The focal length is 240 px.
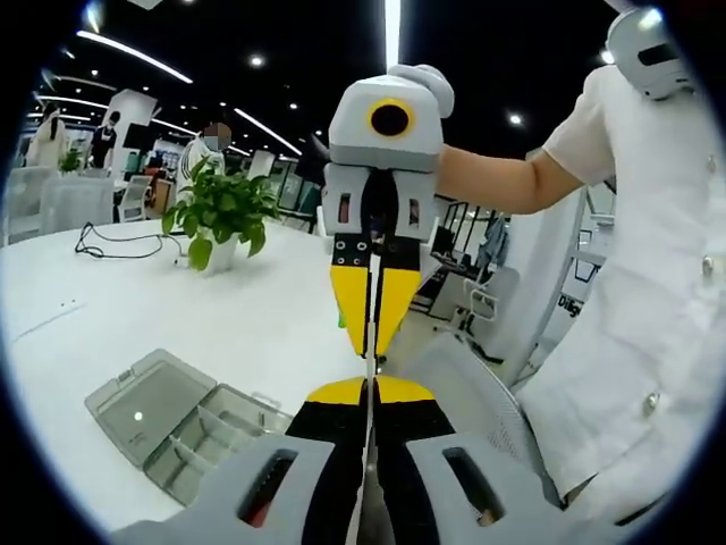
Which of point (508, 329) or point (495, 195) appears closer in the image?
point (495, 195)

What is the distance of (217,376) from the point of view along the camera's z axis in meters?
0.267

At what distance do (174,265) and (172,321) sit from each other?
0.972 feet

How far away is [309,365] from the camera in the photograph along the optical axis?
1.242 ft

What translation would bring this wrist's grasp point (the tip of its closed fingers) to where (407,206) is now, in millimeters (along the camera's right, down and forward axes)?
(22, -100, 32)

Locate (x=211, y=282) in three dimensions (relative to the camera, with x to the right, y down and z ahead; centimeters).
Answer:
(-40.5, 2.9, 52.1)

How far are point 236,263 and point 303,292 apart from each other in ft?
0.850

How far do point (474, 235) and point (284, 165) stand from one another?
4453mm

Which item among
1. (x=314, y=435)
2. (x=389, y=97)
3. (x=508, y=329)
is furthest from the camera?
(x=508, y=329)

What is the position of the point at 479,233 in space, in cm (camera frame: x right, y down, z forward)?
(219.4, -74.4, 433.8)

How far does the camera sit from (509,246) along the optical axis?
92.15 inches

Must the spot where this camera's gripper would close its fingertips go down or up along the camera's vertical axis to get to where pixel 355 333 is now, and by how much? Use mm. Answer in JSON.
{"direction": "up", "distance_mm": 27}

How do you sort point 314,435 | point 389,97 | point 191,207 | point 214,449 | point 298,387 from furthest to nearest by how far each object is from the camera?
point 191,207 → point 298,387 → point 214,449 → point 389,97 → point 314,435

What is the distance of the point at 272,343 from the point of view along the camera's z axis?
0.399 m

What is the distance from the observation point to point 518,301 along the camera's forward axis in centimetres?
187.2

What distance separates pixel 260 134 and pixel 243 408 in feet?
19.173

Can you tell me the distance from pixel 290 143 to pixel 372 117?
5.732 m

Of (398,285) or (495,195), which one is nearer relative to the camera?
(398,285)

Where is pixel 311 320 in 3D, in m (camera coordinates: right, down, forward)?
(-0.132, 0.115, 0.535)

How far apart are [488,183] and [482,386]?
0.249 meters

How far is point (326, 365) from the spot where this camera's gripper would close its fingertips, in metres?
0.311

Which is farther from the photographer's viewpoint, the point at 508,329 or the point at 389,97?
the point at 508,329

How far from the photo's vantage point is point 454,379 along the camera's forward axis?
26.4cm

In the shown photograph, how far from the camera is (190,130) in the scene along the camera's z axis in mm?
3527

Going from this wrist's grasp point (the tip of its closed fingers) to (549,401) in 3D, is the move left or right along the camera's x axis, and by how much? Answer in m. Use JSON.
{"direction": "right", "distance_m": 0.145}

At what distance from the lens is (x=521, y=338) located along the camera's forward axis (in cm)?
164.3

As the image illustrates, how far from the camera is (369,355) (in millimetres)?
111
